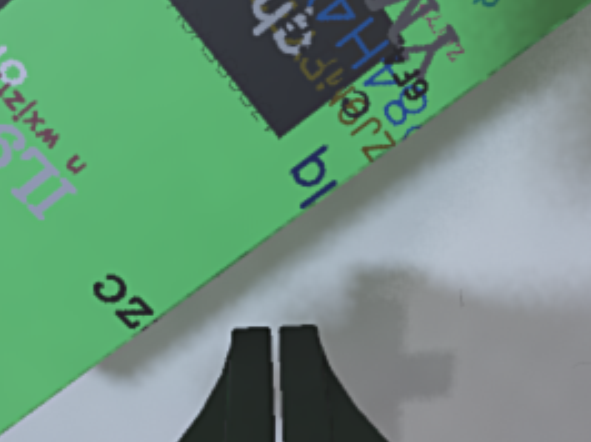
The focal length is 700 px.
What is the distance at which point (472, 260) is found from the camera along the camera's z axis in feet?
0.500

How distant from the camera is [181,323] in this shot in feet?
0.496

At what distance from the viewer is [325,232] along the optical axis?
0.146m

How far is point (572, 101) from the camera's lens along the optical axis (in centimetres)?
14.1

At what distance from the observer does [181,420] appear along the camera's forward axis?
0.161 metres

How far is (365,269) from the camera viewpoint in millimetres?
151

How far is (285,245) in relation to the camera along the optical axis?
0.481ft

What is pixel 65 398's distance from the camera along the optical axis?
156 mm
